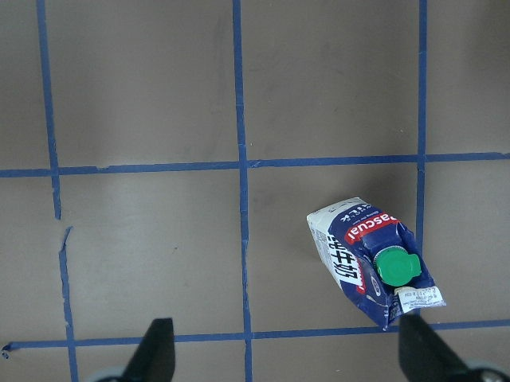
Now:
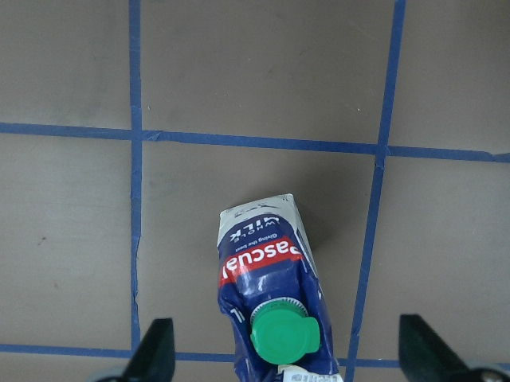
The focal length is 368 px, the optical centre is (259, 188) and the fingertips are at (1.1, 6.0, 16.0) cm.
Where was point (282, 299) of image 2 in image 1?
[392, 247]
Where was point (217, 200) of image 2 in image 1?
[303, 208]
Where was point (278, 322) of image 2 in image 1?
[393, 259]
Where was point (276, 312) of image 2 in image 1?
[390, 253]
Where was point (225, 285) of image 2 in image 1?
[354, 242]
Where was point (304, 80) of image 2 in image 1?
[360, 114]
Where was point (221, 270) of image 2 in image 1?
[347, 235]
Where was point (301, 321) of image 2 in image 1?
[407, 257]
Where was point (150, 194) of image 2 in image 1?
[254, 207]
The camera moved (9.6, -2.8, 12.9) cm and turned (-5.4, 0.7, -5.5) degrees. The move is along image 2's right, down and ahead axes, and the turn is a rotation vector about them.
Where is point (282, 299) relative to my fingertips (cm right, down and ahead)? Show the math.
Same point in image 1: (392, 247)
Lens distortion: small
With the camera's turn undone = (392, 247) rotated by (5.4, -0.7, 5.5) degrees = (381, 224)
Shift in x = 381 - 282 = 99 px
Pixels from centre = 381 - 259 = 122 px
Depth = (focal length * move right - pixels from centre * move ahead) / shift = (368 * 9.6 - 122 * 12.9) / 99 = (3532.8 - 1573.8) / 99 = 1959 / 99 = 19.8 cm
Right of the camera = (x - centre x) * depth / focal length = (282 - 259) * 19.8 / 368 = 1.2 cm
Down from the camera = (y - centre y) * depth / focal length = (299 - 188) * 19.8 / 368 = 6.0 cm
Offset = (right, down, depth) - fingertips = (1.2, 6.0, 19.8) - (1.1, 6.0, 16.0) = (0.1, 0.0, 3.8) cm
Between the fingers? no
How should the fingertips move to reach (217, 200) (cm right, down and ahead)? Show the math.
Same point in image 1: (303, 208)
Lens distortion: small
With the camera's turn undone = (303, 208) rotated by (5.4, -0.7, 5.5) degrees = (298, 177)
Shift in x = 298 - 217 = 81 px
Pixels from centre = 298 - 259 = 39 px
Depth = (focal length * move right - pixels from centre * move ahead) / shift = (368 * 9.6 - 39 * 12.9) / 81 = (3532.8 - 503.1) / 81 = 3029.7 / 81 = 37.4 cm
Right of the camera = (x - centre x) * depth / focal length = (217 - 259) * 37.4 / 368 = -4.3 cm
Down from the camera = (y - centre y) * depth / focal length = (200 - 188) * 37.4 / 368 = 1.2 cm
Offset = (right, down, depth) - fingertips = (-4.3, 1.2, 37.4) - (1.1, 6.0, 16.0) = (-5.4, -4.8, 21.4) cm
Between the fingers? no
